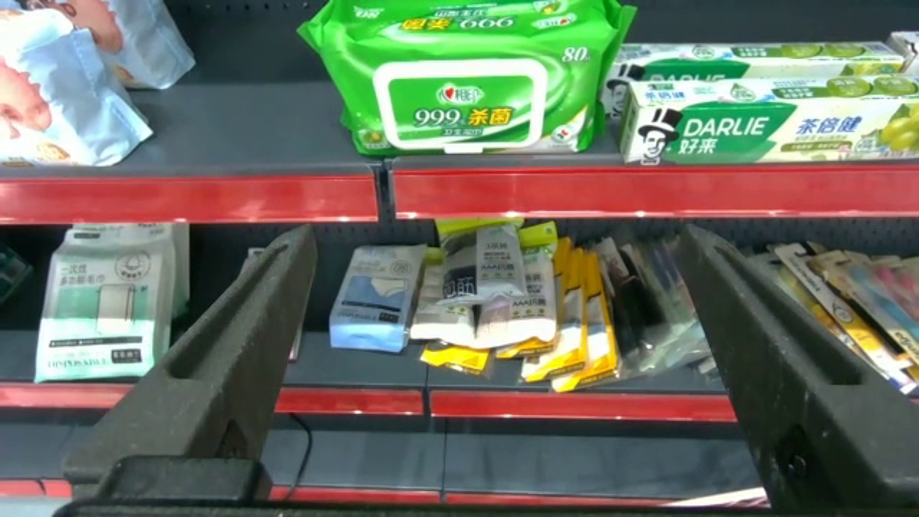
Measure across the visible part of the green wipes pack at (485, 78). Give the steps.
True size ≈ 18.2 cm
Edges: (332, 78), (599, 78)
Size in the image = 599 − 332 = 267 px
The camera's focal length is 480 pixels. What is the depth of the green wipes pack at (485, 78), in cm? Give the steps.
Distance from the camera = focal length × true size ÷ size in the image = 480 × 18.2 ÷ 267 = 32.7 cm
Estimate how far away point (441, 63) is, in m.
0.314
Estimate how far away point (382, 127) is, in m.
0.360
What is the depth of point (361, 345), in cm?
75.0
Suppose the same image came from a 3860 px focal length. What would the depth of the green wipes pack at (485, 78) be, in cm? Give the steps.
Distance from the camera = focal length × true size ÷ size in the image = 3860 × 18.2 ÷ 267 = 263.1 cm
